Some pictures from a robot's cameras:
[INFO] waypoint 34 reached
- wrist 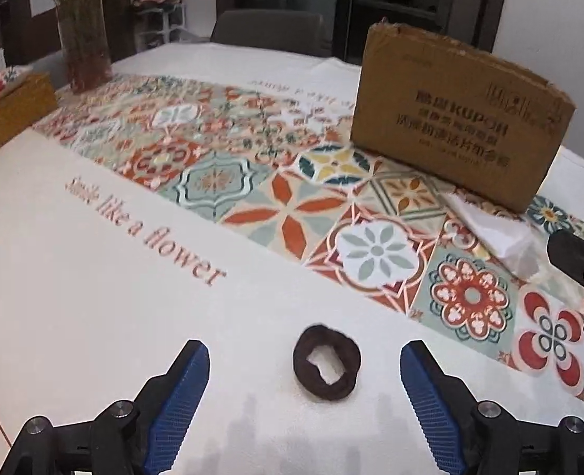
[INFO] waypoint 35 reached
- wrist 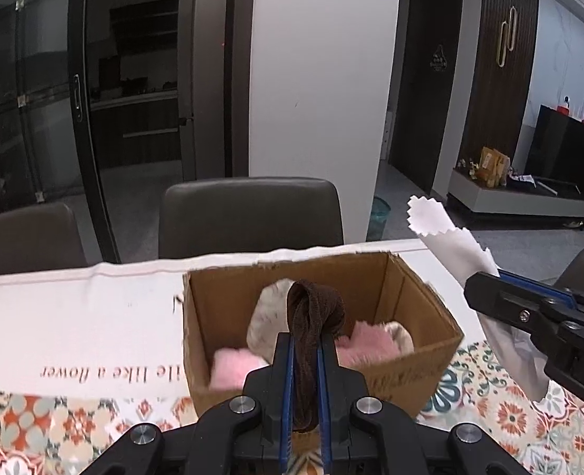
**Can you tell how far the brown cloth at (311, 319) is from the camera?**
11.1 centimeters or so.

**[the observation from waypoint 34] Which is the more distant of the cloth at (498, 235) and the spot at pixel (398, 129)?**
The spot at pixel (398, 129) is the farther one.

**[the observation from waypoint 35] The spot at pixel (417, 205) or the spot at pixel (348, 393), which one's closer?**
The spot at pixel (348, 393) is closer.

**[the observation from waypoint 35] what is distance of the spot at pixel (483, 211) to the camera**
215.8 centimeters, roughly.

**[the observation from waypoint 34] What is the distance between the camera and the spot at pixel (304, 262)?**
Roughly 25.8 centimeters.

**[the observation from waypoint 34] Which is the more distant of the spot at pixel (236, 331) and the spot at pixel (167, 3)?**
The spot at pixel (167, 3) sits farther back.

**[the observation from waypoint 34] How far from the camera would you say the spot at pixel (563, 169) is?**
It's 42.8 centimeters away.

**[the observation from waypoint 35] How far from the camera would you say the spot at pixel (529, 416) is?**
It's roughly 30.1 centimeters from the lens.

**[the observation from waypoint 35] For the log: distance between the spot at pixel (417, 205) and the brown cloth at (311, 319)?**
Somewhere around 9.6 centimeters.

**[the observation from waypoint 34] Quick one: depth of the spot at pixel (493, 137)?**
Maybe 27.9 centimeters.

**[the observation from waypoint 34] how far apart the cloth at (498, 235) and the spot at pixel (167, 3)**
About 221.6 centimeters, straight-line.

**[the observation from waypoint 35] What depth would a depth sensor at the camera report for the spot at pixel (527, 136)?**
The spot at pixel (527, 136) sits about 227.5 centimeters away.

